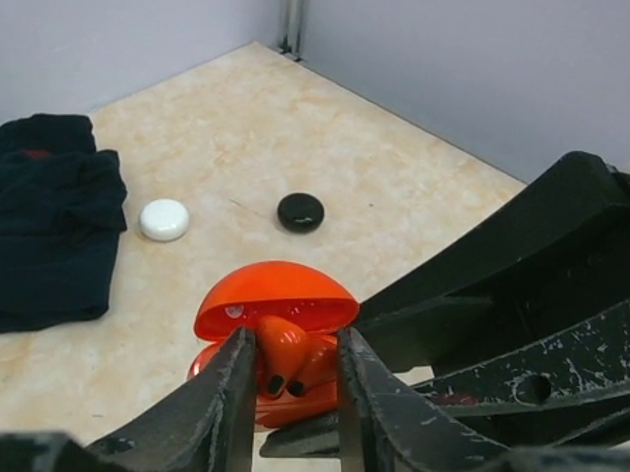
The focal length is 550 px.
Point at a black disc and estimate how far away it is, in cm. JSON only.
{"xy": [302, 213], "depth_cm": 56.3}
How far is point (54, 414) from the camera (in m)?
0.418
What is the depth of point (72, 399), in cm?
42.8
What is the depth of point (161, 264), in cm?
52.6
